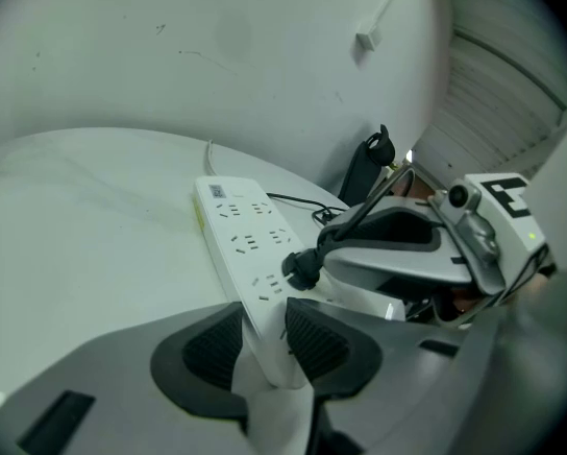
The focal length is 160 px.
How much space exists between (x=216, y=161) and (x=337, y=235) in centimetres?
28.5

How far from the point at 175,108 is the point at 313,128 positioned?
1.578ft

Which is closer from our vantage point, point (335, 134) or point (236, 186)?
point (236, 186)

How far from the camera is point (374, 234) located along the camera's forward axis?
12.5 centimetres

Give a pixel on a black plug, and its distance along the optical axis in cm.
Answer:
(299,266), 14.0 cm

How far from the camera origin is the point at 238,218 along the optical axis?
0.155m

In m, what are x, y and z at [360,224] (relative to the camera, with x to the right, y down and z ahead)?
(0.059, -0.002, 0.116)

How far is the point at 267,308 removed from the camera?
11.6 centimetres

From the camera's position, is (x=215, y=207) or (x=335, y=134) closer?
(x=215, y=207)

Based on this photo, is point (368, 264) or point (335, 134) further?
point (335, 134)

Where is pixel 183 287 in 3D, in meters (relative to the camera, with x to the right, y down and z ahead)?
(-0.082, 0.051, 0.112)

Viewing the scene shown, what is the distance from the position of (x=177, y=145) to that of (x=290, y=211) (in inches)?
10.43

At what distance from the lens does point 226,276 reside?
12.5cm

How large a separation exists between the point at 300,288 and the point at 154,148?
31.9 centimetres

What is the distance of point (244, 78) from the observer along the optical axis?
28.9 cm

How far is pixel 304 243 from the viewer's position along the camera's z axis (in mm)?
251

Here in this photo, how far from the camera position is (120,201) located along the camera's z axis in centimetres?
11.8

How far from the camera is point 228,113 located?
335 mm
